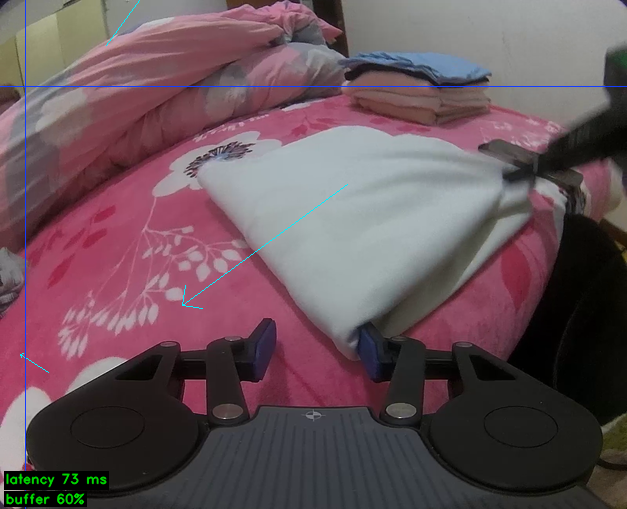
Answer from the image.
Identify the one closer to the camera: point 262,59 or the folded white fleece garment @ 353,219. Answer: the folded white fleece garment @ 353,219
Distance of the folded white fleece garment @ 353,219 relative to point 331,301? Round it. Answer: 6 cm
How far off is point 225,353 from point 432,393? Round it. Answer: 10 cm
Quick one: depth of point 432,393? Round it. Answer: 13 cm
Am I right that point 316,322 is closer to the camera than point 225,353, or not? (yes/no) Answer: no
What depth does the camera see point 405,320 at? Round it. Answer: 17 cm
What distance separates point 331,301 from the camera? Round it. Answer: 15 cm
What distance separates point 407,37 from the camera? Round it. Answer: 134 cm
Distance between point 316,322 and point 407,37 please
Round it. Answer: 189 cm
